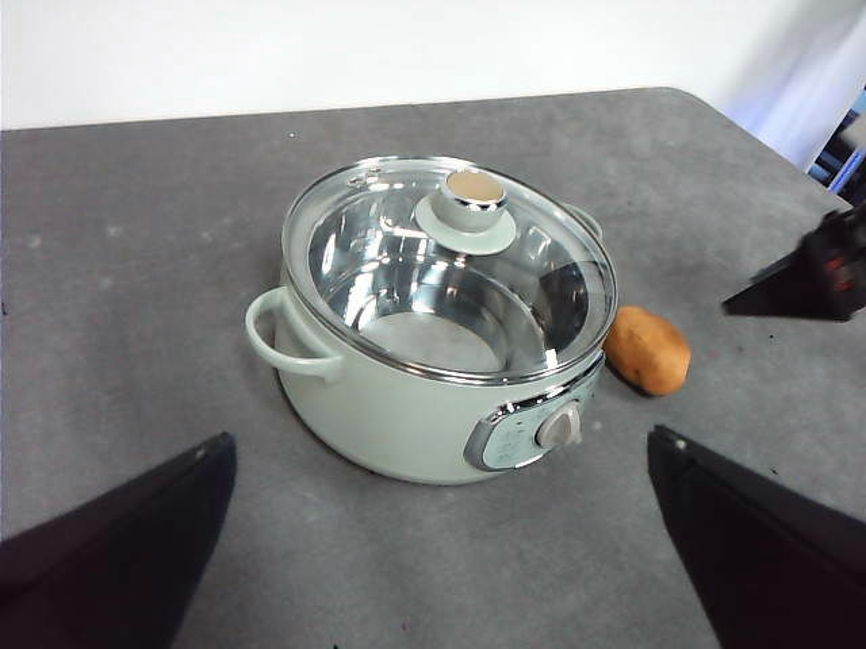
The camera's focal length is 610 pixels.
Question: how wide is the pot at [443, 304], more than 100mm?
Options: Yes | No
Answer: Yes

Question: Please, the length of the lid at [447, 269]?
Options: 464mm | 233mm
Answer: 233mm

